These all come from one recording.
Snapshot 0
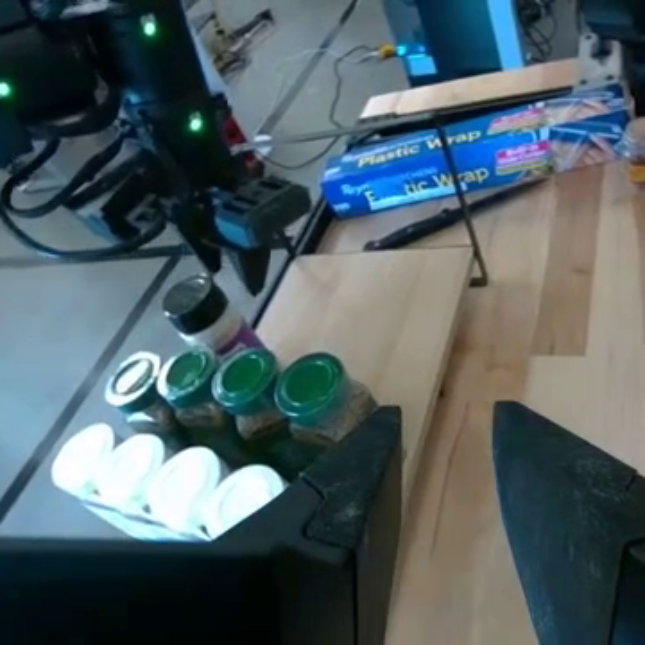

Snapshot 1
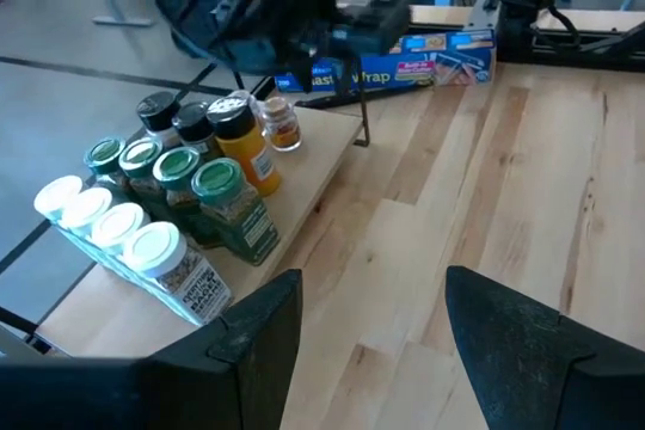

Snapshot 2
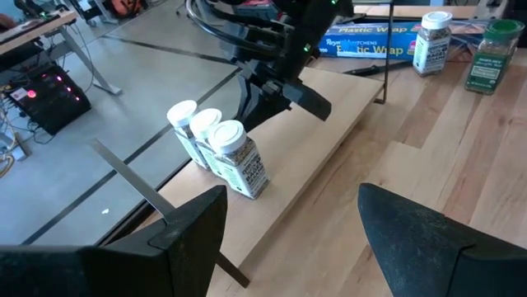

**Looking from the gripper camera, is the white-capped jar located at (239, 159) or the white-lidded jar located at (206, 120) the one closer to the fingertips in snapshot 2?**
The white-capped jar

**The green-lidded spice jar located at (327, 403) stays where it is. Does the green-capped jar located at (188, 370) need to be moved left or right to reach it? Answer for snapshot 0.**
Right

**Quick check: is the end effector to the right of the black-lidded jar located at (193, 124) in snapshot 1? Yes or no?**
Yes

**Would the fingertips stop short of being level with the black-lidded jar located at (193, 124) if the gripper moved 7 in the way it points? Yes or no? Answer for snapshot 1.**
Yes

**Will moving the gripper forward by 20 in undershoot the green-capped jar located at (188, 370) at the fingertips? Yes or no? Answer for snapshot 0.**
No

